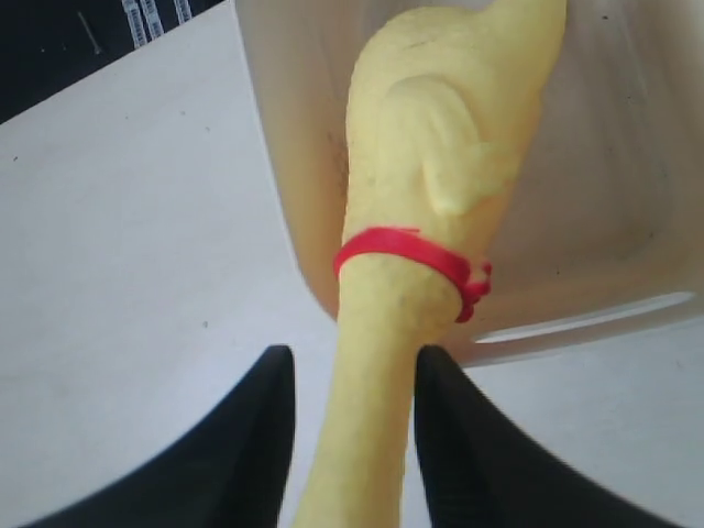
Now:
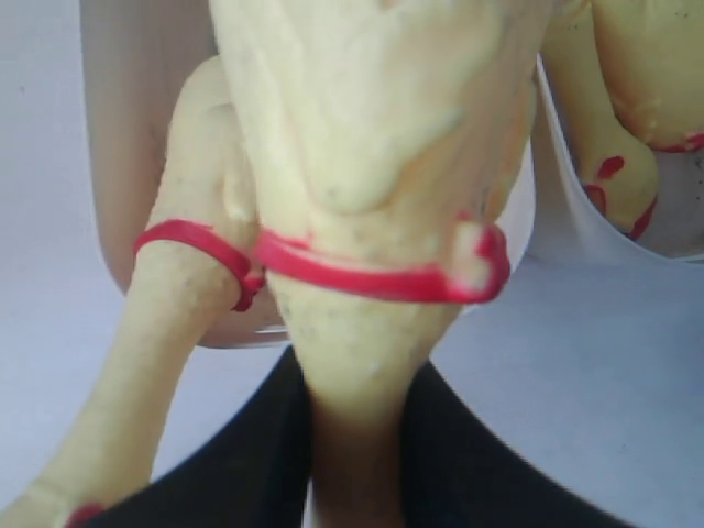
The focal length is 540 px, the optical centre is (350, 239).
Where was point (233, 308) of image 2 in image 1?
[456, 320]
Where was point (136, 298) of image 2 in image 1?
[349, 327]
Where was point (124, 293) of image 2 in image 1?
[334, 320]
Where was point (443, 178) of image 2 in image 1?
moved
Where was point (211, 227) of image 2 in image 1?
[418, 229]
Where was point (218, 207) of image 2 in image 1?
[421, 204]
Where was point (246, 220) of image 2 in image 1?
[457, 213]
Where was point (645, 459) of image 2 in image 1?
out of view
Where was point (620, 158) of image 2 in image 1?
out of view
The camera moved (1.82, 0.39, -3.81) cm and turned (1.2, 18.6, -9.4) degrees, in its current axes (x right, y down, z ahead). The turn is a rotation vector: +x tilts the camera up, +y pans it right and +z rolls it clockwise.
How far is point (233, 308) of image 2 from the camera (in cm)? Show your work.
Same point in image 1: (456, 320)
Lens distortion: small
With the camera's turn undone = (456, 320) rotated by (-1.2, -18.6, 9.4) degrees = (264, 333)
Disparity in x = 264 - 233 = 31 px
Pixels from centre = 264 - 350 = -86 px
Depth = (focal length * move right - pixels from centre * move ahead) / disparity = (540 * 1.82 - (-86) * (-3.81)) / 31 = (982.8 - 327.66) / 31 = 655.14 / 31 = 21.1 cm
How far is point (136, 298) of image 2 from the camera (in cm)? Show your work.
Same point in image 1: (349, 327)
Lens distortion: small
With the camera's turn undone = (349, 327) rotated by (-1.2, -18.6, 9.4) degrees = (151, 328)
Disparity in y = 328 - 298 = 30 px
Pixels from centre = 328 - 239 = 89 px
Depth = (focal length * move down - pixels from centre * move ahead) / disparity = (540 * 0.39 - 89 * (-3.81)) / 30 = (210.6 - (-339.09)) / 30 = 549.69 / 30 = 18.3 cm
